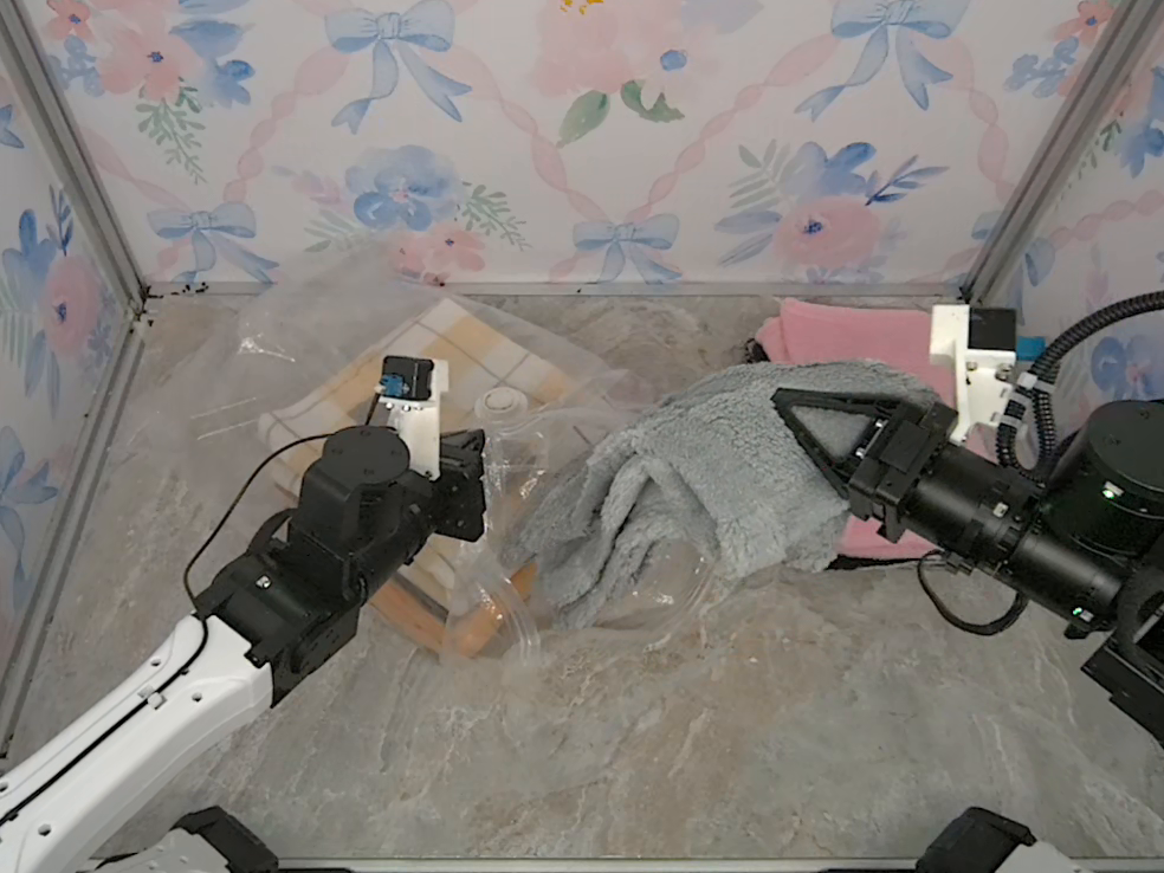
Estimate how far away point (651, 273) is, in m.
1.264
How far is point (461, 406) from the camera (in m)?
0.961
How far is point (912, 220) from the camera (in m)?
1.184
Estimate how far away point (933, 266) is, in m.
1.255
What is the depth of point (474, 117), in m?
1.071
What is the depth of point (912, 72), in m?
1.021
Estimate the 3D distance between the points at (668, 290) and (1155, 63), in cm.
60.2
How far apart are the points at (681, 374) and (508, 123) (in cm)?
38.8
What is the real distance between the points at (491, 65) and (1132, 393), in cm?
80.7
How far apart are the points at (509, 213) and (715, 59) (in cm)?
32.3
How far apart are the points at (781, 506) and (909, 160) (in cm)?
77.4
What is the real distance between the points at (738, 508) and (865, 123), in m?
0.743
